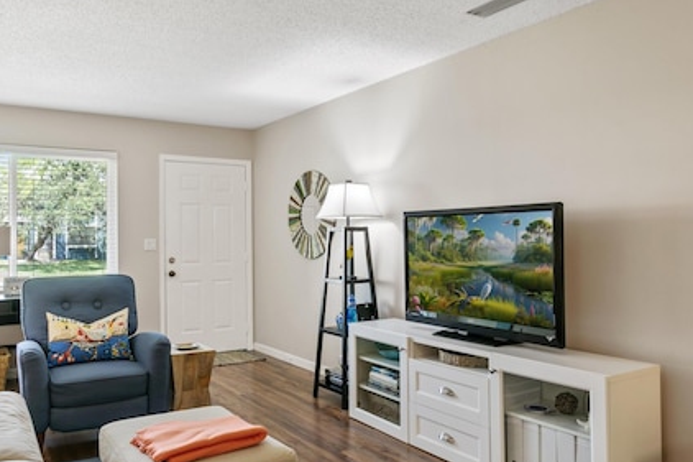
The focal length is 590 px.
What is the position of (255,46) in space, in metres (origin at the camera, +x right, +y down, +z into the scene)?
(-0.56, -1.14, 3.58)

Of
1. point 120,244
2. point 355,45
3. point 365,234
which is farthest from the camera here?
point 120,244

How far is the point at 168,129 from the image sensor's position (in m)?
5.80

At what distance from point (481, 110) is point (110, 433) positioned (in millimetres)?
2721

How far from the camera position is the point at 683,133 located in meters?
2.78

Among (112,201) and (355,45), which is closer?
(355,45)

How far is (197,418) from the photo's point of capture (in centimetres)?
257

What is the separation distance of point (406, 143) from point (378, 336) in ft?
4.56

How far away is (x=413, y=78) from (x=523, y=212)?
1.54 meters

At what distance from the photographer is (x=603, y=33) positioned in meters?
3.06

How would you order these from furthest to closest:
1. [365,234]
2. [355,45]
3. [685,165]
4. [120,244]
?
[120,244] > [365,234] > [355,45] > [685,165]

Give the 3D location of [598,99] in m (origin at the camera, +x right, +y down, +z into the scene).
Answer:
(1.28, -0.67, 3.11)

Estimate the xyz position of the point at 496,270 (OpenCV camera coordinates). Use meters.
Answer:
(0.79, 0.21, 3.24)

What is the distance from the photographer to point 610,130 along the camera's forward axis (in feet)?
10.0

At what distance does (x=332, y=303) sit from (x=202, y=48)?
7.89 ft

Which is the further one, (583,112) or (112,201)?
(112,201)

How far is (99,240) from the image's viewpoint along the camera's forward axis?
18.0ft

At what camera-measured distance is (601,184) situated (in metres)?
3.11

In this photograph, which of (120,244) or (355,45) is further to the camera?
(120,244)

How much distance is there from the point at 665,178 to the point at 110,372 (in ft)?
10.2

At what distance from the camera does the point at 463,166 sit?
151 inches

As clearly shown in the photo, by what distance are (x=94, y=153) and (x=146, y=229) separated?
34.2 inches

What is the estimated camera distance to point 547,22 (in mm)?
3307
